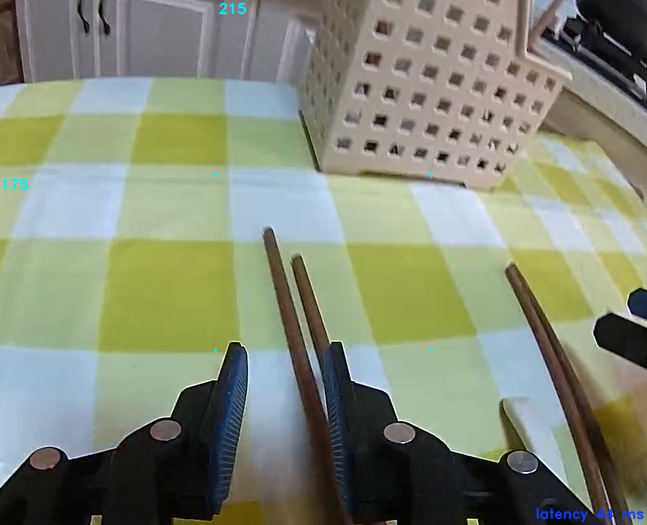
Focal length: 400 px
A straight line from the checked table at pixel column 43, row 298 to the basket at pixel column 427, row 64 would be 21.2 cm long.
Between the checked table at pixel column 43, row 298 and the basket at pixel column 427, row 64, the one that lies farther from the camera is the basket.
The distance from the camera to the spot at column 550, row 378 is 17.8 cm.
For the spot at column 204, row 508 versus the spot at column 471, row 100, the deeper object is the spot at column 471, row 100.
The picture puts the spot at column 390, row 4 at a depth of 15.4 cm.
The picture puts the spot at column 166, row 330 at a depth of 14.5 cm.
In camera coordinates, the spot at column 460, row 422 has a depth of 15.1 cm.
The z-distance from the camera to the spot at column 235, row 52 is 59.1 cm.
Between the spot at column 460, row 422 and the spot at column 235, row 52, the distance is 64.0 cm.
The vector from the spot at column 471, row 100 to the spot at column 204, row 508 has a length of 22.6 cm.
